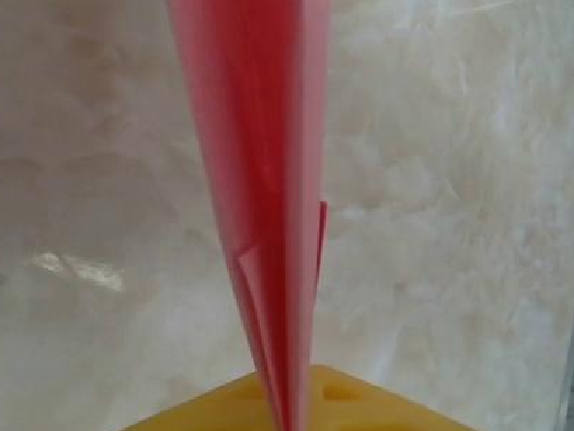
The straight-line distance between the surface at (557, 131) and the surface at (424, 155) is 18.5 cm.
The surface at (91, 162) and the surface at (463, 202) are 22.6 cm apart.
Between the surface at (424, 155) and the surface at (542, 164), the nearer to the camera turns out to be the surface at (424, 155).
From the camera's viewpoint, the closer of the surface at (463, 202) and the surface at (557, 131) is the surface at (463, 202).
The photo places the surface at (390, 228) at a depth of 27.2 cm.
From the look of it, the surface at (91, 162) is 16.4 cm from the camera.
